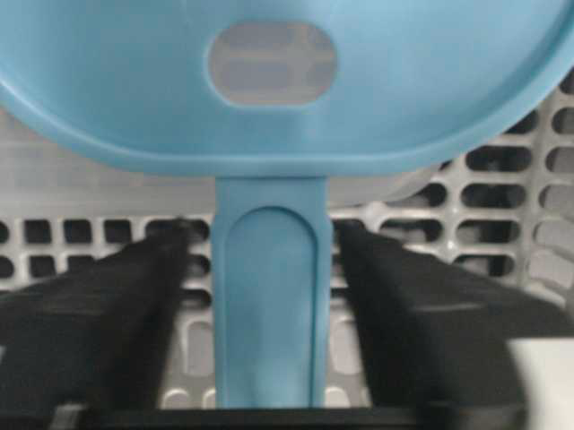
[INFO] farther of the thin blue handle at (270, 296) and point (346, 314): Point (346, 314).
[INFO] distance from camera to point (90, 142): 10.8cm.
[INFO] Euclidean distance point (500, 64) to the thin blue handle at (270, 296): 6.5cm.
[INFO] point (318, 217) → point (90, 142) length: 4.7cm.
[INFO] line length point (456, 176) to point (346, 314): 6.7cm.
